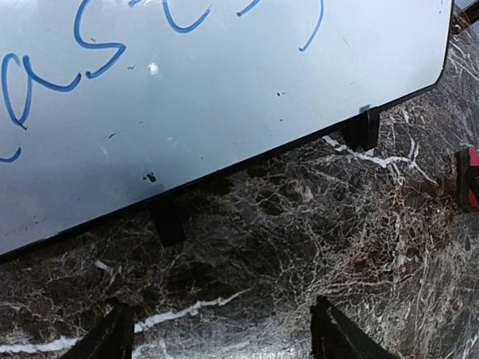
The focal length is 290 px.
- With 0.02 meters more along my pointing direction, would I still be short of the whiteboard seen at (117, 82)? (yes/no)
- Yes.
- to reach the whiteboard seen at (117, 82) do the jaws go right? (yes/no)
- No.
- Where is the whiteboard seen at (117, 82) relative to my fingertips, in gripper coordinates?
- 0.040 meters to the left, 0.074 meters up and 0.043 meters forward.
